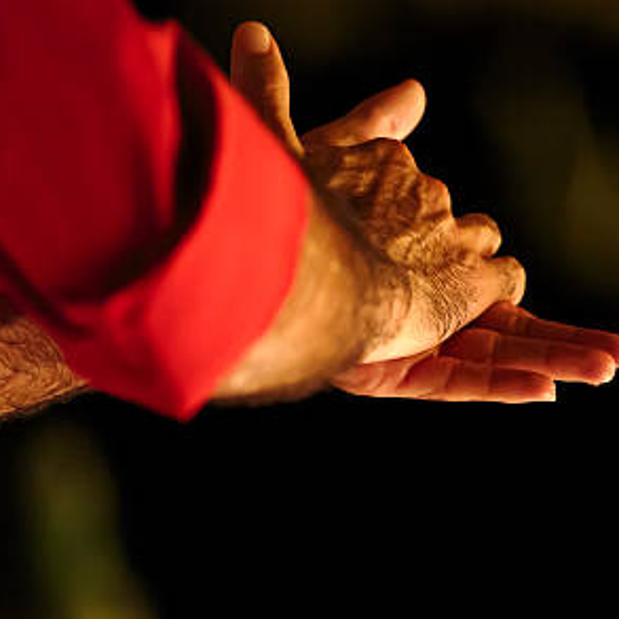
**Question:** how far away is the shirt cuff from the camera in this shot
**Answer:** 75.9 centimeters

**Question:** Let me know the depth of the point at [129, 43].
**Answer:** 73.7 centimeters

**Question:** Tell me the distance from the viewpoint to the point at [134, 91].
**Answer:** 73.9 centimeters

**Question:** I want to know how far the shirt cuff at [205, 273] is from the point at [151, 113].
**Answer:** 8.1 centimeters

